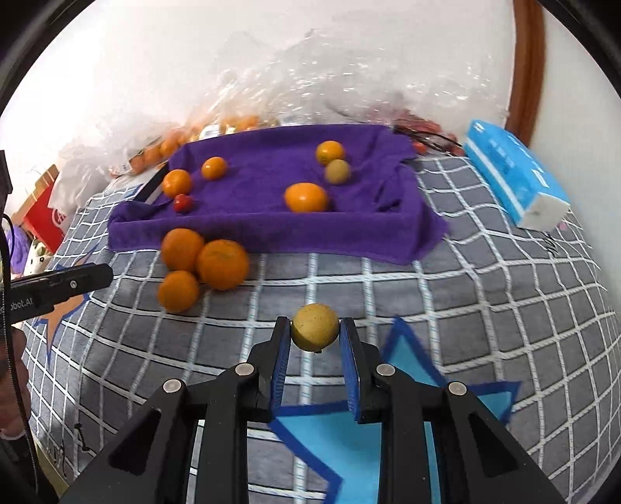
Please report the distance between the lens and the point at [498, 250].
=> 16.8 cm.
Which object lies further away from the lens, the point at [223, 242] or the point at [334, 123]?
=> The point at [334, 123].
please estimate depth for the point at [205, 182]
=> 28.7 cm.
